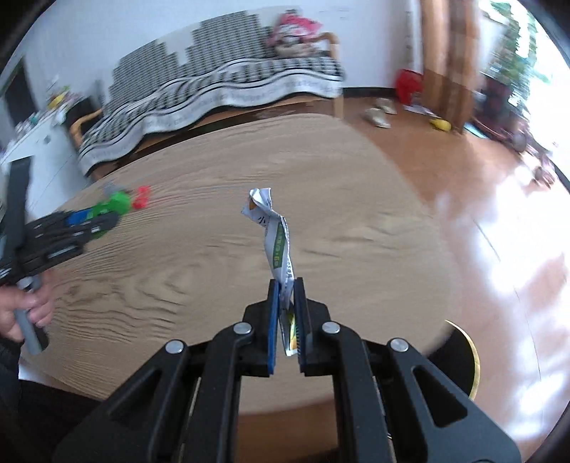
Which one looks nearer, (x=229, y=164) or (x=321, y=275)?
(x=321, y=275)

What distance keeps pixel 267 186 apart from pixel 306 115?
26.5 centimetres

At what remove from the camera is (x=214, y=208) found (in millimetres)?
292

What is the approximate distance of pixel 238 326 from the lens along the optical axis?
0.079 meters

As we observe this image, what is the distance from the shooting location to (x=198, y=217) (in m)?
0.284

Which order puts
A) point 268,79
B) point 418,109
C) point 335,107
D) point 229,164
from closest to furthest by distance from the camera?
1. point 229,164
2. point 268,79
3. point 335,107
4. point 418,109

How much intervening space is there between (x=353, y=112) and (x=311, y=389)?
176.2 centimetres

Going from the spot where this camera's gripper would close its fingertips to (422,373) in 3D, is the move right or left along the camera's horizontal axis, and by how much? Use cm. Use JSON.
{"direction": "right", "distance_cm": 4.4}

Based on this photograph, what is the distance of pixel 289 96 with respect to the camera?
95.2cm

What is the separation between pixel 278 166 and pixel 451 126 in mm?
1814

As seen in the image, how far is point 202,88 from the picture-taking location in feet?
2.788

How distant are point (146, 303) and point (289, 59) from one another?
122.6 cm

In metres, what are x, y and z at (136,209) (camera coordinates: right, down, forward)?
(-0.268, -0.043, 0.324)

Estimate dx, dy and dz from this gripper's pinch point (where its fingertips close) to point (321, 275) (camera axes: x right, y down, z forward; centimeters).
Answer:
(3.4, 0.5, 8.3)

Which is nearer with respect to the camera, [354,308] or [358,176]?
[354,308]

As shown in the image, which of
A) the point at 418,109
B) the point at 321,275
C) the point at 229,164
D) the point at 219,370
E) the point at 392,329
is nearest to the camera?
the point at 219,370

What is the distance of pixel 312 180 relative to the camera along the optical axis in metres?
0.302

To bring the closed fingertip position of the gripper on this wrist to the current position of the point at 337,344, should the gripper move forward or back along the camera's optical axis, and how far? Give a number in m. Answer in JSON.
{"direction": "back", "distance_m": 0.060}

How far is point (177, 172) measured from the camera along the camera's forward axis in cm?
37.1

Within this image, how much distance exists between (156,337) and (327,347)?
0.202 metres

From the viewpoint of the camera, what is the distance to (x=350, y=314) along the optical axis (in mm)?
183

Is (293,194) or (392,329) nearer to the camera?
(392,329)

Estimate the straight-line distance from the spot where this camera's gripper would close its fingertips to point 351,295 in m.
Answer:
0.092

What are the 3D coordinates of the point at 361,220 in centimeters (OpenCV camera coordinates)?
(8.8, -1.5, 24.7)

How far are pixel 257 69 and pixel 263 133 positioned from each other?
0.757 metres

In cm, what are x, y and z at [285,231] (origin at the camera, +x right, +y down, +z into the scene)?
(0.0, -0.1, 13.2)

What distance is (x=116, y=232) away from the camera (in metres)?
0.294
